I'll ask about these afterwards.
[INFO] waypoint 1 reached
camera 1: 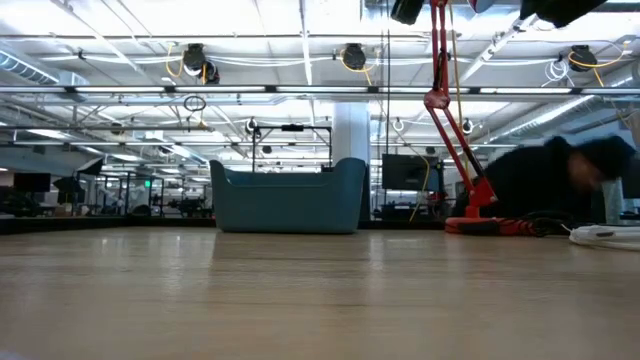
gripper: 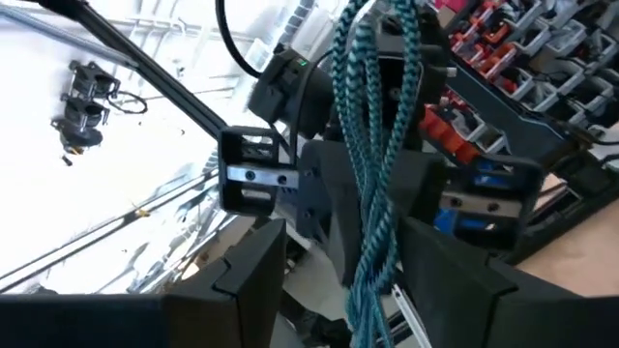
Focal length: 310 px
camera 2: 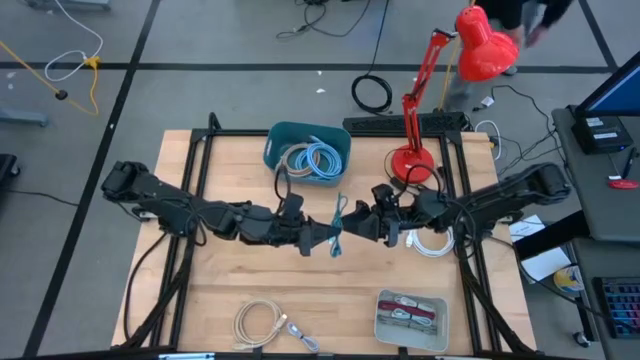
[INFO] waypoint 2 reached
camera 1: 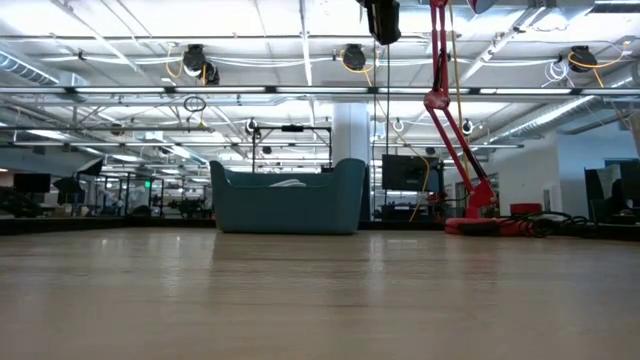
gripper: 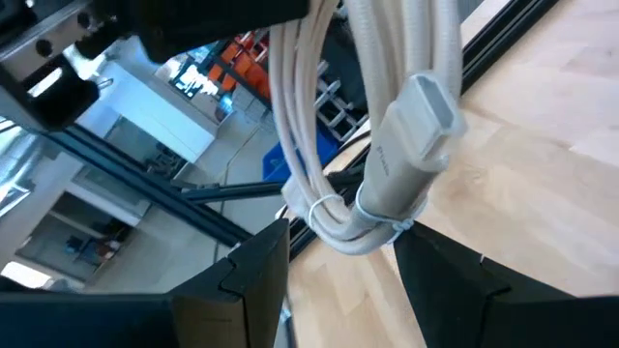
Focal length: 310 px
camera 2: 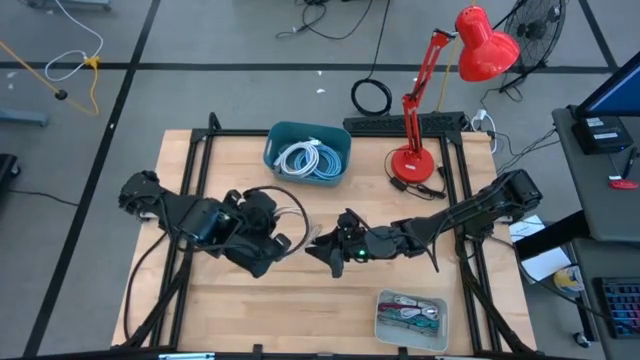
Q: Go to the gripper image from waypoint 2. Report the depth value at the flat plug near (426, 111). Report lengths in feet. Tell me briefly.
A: The depth is 0.2 feet.
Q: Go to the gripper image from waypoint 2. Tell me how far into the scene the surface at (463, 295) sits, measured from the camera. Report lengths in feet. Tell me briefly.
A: It's about 0.2 feet away.
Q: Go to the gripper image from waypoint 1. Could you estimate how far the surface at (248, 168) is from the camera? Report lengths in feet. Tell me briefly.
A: About 0.6 feet.
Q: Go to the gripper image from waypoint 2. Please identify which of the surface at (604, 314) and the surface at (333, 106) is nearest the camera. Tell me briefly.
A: The surface at (604, 314), I think.
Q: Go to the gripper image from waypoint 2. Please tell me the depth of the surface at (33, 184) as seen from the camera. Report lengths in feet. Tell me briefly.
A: Roughly 14.2 feet.
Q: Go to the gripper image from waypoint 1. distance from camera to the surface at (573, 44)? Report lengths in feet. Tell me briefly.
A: 5.5 feet, roughly.
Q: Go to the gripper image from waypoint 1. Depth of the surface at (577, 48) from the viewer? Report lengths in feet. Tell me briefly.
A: Somewhere near 5.6 feet.
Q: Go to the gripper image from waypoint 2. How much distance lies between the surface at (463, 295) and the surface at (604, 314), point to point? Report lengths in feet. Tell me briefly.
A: roughly 0.1 feet
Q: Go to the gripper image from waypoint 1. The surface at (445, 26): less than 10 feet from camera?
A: yes
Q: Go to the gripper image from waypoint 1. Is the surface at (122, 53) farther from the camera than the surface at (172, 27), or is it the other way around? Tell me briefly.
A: Farther: the surface at (172, 27)
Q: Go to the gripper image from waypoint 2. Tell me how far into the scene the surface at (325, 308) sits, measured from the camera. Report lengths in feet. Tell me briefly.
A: That's 1.5 feet.
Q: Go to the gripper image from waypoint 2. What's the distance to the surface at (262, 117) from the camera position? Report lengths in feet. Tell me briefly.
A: The depth is 8.9 feet.
